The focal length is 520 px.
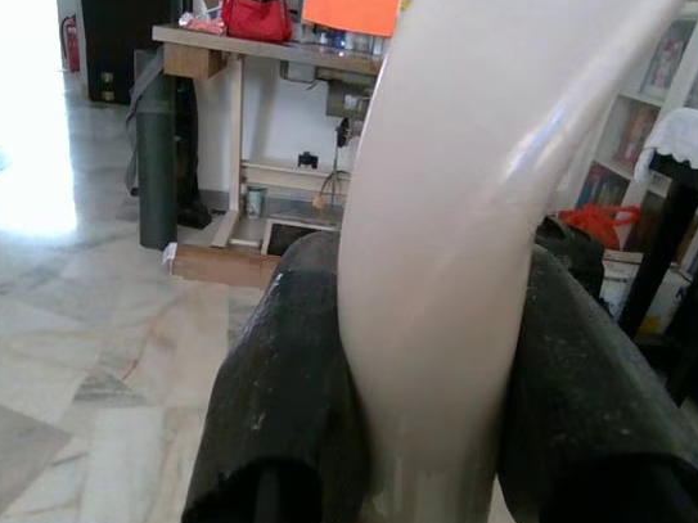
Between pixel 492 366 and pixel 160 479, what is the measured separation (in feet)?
3.51

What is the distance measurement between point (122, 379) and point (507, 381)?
4.170 feet

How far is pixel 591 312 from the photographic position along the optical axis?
0.212ft

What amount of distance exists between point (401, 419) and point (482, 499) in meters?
0.02

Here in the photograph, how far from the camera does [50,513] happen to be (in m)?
0.89

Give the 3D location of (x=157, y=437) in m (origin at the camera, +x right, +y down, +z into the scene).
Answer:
(-0.393, 0.361, 1.057)

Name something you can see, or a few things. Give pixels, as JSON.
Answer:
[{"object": "dustpan handle", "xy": [445, 238]}]

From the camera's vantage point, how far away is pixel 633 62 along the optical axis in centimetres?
6.8

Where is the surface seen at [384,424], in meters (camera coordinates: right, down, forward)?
(0.004, 0.019, 0.061)

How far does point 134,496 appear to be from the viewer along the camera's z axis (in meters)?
0.94

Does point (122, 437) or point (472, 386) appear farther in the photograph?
point (122, 437)

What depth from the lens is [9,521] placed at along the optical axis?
0.87 m

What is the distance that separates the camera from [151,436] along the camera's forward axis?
1.06 metres

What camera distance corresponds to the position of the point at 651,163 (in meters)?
1.34

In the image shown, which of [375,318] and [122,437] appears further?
[122,437]

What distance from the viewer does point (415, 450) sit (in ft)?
0.20

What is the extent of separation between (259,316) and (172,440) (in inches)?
43.82
